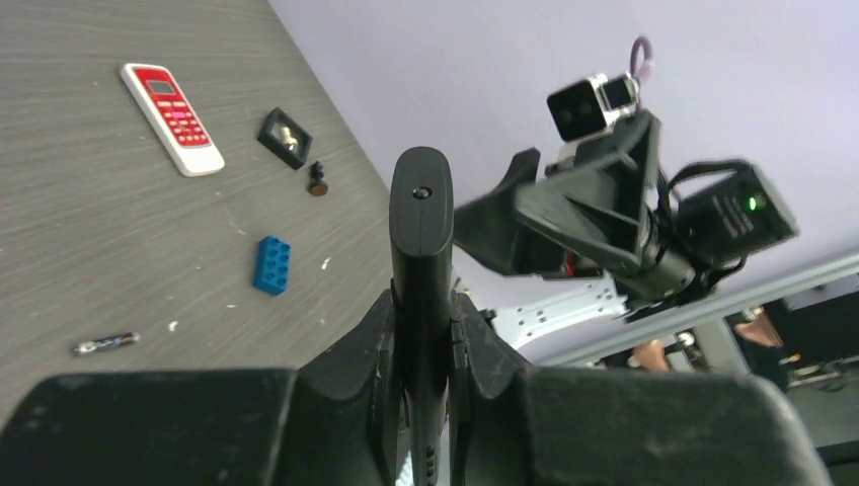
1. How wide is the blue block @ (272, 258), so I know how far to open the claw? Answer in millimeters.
35 millimeters
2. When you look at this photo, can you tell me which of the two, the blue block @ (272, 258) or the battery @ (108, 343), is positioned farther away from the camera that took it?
The blue block
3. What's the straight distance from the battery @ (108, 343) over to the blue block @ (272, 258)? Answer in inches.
7 inches
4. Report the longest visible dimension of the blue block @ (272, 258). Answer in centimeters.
6 centimeters
